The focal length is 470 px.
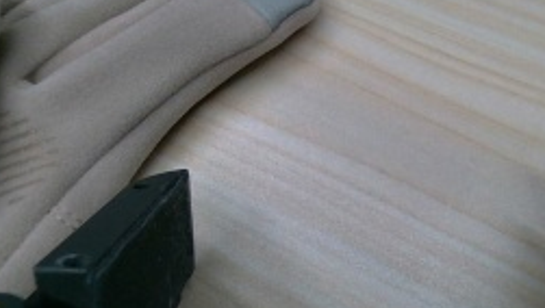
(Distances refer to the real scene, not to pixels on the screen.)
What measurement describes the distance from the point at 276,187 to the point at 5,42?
7.6 cm

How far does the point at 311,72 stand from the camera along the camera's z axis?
13.1 centimetres

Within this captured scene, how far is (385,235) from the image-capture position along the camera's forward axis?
106 millimetres

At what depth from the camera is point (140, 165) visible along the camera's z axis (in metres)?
0.12

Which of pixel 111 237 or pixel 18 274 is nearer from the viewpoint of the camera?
pixel 111 237

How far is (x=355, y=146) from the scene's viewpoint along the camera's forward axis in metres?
0.12

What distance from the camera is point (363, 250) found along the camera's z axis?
10.5 centimetres

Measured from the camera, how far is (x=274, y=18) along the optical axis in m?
0.13

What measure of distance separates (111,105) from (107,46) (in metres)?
0.02

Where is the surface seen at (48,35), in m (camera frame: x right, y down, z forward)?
(-0.056, -0.030, 0.127)

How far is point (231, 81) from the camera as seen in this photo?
13.3cm

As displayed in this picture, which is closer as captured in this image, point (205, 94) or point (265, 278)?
point (265, 278)

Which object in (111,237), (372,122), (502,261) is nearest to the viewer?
(111,237)

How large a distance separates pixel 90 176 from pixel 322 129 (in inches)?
2.25

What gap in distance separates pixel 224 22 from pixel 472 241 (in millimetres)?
82

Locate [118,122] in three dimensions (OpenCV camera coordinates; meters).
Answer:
(-0.036, -0.007, 0.117)

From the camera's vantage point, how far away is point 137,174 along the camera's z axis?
121 mm

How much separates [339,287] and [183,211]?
4.0 centimetres

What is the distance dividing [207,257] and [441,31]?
0.298ft

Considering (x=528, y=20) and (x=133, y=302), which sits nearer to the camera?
(x=133, y=302)

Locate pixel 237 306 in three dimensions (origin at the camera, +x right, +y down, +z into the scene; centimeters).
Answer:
(-0.7, 3.3, 10.2)

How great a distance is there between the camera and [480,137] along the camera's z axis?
11.5 centimetres

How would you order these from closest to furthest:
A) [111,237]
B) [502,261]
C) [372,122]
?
[111,237]
[502,261]
[372,122]
